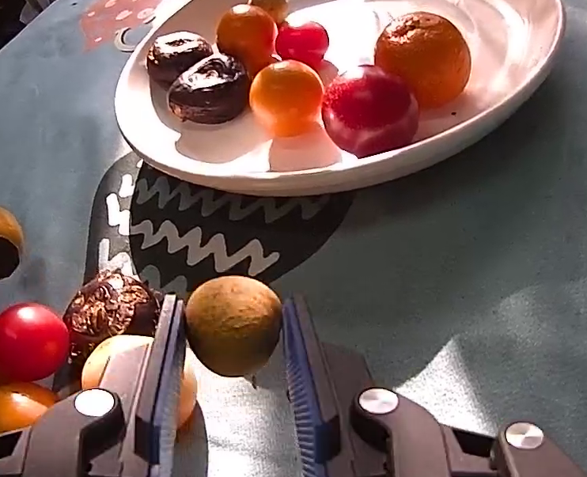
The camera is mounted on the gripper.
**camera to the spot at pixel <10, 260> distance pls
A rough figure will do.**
186 mm, roughly.

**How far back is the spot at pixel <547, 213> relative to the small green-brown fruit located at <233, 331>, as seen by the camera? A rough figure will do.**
That's about 53 mm.

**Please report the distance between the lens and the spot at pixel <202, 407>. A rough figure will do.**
Close to 165 mm.

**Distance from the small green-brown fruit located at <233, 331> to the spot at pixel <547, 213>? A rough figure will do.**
It's about 127 mm.

